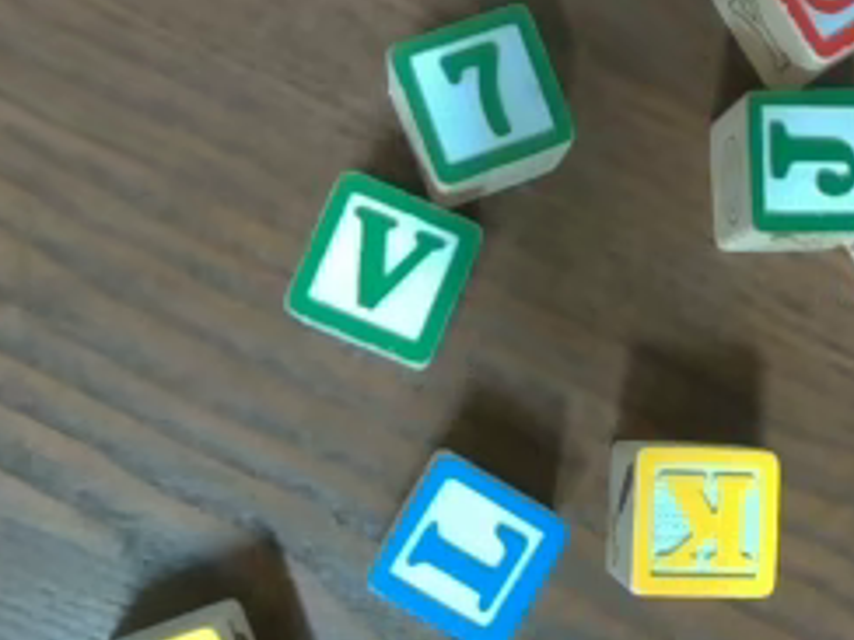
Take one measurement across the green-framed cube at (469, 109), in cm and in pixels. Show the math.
Physical size ≈ 3.2 cm
Edge pixels: (407, 132), (559, 78)
Apparent size = √((559 - 407)² + (132 - 78)²) = 161 px
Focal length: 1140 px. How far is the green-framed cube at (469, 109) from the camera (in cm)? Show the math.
Depth = focal length × physical size / apparent size = 1140 × 3.2 / 161 = 22.7 cm
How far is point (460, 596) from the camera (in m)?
0.222
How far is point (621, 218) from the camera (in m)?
0.259
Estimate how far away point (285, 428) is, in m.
0.246
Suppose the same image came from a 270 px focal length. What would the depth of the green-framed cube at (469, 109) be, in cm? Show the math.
Depth = focal length × physical size / apparent size = 270 × 3.2 / 161 = 5.4 cm
